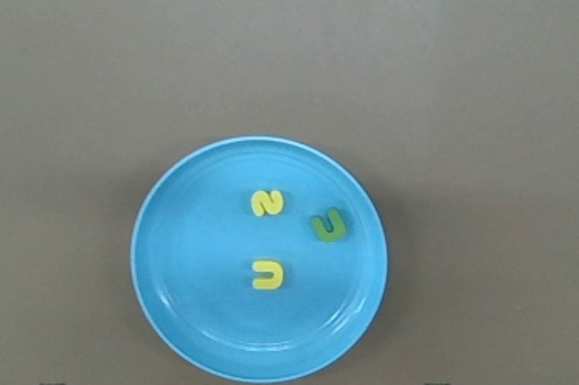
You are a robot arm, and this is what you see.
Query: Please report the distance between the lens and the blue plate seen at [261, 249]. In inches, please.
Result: Depth: 19 inches.
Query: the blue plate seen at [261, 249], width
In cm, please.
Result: About 20 centimetres, judging by the image.
